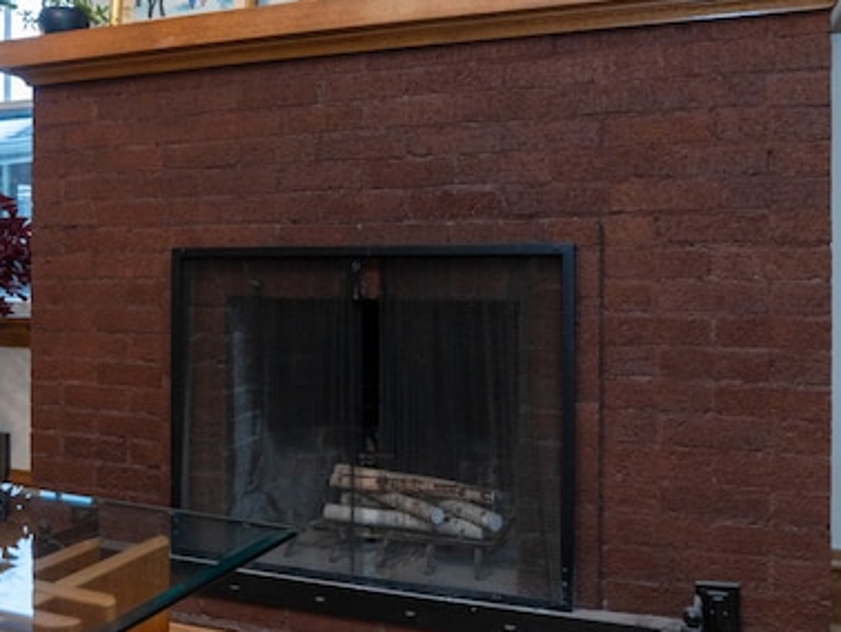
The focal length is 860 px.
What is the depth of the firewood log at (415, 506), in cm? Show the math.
Endpoints: (378, 493), (445, 519)
True span: about 17.1 cm
Span in pixels = sqrt((445 - 378)^2 + (519 - 493)^2) = 72 px
Depth = focal length * true span / span in pixels = 860 * 17.1 / 72 = 204.3 cm
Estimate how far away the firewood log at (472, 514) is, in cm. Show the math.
Endpoints: (442, 500), (503, 527)
True span: about 15.2 cm
Span in pixels = sqrt((503 - 442)^2 + (527 - 500)^2) = 67 px
Depth = focal length * true span / span in pixels = 860 * 15.2 / 67 = 195.1 cm
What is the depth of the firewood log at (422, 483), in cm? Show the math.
Endpoints: (330, 475), (497, 497)
True span: about 39.9 cm
Span in pixels = sqrt((497 - 330)^2 + (497 - 475)^2) = 168 px
Depth = focal length * true span / span in pixels = 860 * 39.9 / 168 = 204.2 cm
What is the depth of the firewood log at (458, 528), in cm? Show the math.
Endpoints: (439, 526), (485, 536)
True span: about 10.9 cm
Span in pixels = sqrt((485 - 439)^2 + (536 - 526)^2) = 47 px
Depth = focal length * true span / span in pixels = 860 * 10.9 / 47 = 199.4 cm
